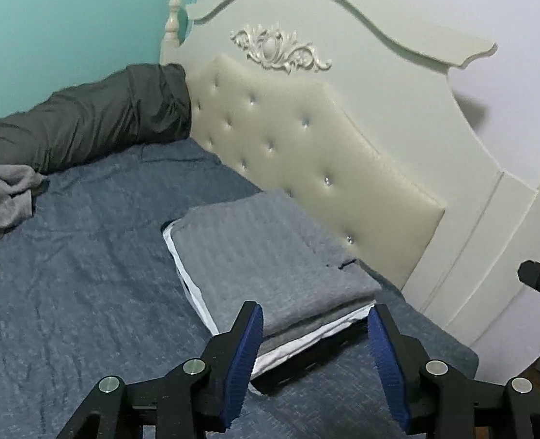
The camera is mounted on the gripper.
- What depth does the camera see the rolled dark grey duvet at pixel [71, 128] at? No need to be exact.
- 0.82 m
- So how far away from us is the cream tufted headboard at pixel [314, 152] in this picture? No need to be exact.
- 0.66 m
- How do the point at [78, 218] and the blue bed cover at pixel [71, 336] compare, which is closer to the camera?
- the blue bed cover at pixel [71, 336]
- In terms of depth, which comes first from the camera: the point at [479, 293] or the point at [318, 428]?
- the point at [318, 428]
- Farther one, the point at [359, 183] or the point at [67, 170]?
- the point at [67, 170]
